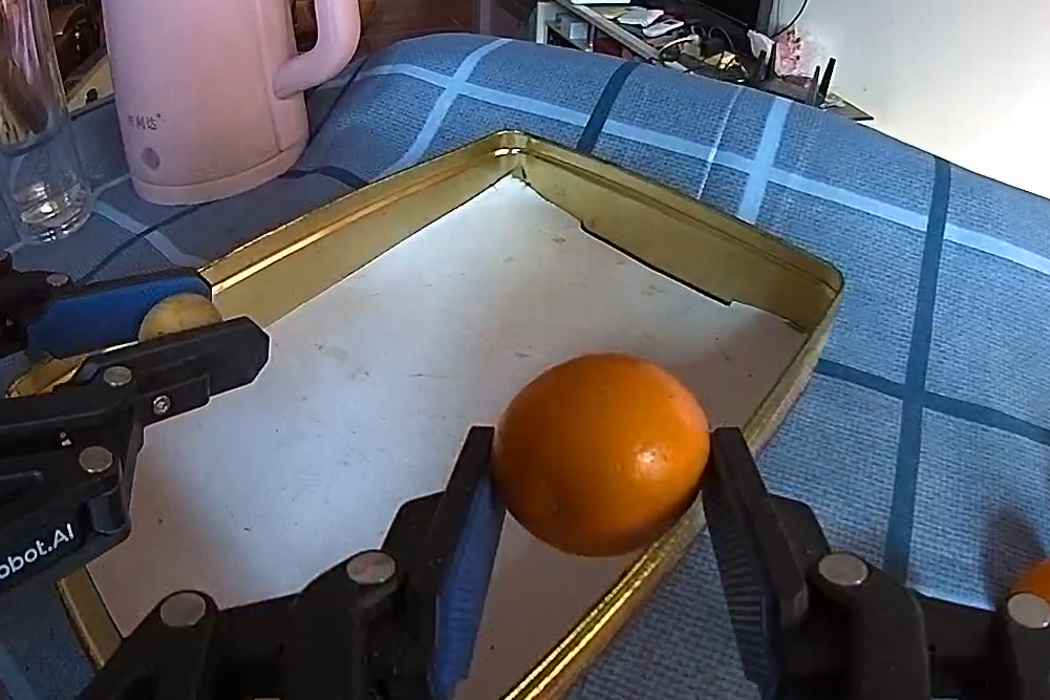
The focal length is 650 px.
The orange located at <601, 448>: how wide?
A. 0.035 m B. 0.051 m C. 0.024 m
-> A. 0.035 m
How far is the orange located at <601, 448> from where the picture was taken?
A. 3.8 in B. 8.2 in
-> A. 3.8 in
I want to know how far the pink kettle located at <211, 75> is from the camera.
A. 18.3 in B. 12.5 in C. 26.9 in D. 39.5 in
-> B. 12.5 in
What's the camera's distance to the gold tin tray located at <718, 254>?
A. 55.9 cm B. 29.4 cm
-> B. 29.4 cm
